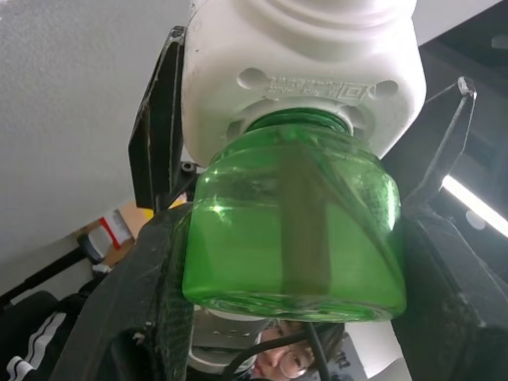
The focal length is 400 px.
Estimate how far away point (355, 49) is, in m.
0.074
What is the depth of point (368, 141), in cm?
9.5
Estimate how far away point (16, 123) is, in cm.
59.3
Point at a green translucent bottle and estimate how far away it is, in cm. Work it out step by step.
Location: (294, 240)
Endpoints: (192, 215), (399, 215)
Span in the image = 399 - 192 = 207 px
Real span ≈ 4.0 cm
Depth = focal length * real span / span in the image = 400 * 4.0 / 207 = 7.7 cm
